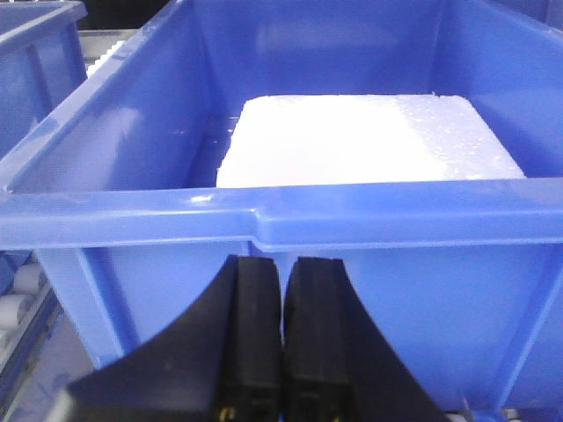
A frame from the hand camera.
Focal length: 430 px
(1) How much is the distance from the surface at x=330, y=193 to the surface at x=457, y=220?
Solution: About 4.4 centimetres
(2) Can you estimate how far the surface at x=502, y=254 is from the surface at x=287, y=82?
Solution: About 45.5 centimetres
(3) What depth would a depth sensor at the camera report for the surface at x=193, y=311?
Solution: About 8.7 centimetres
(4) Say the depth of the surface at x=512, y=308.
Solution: About 20.6 centimetres
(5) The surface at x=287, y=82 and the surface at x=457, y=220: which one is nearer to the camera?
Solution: The surface at x=457, y=220
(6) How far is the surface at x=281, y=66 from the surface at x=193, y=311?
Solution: About 53.5 centimetres
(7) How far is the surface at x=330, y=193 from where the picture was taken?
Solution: About 15.7 centimetres
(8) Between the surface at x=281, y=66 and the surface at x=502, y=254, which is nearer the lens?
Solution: The surface at x=502, y=254
